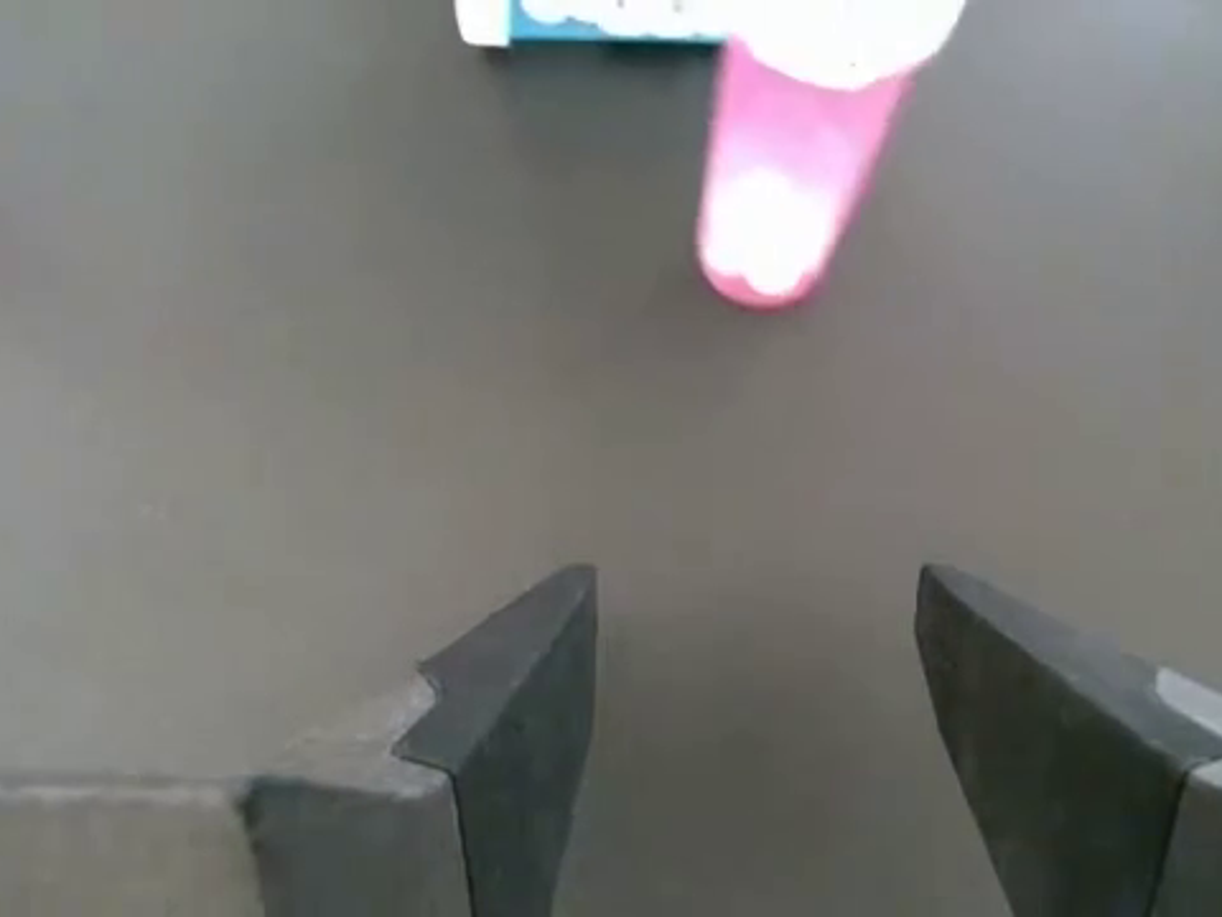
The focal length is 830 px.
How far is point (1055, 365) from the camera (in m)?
0.15
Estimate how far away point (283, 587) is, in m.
0.12
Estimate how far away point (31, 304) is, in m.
0.14
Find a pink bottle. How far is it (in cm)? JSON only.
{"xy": [821, 54], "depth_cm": 9.2}
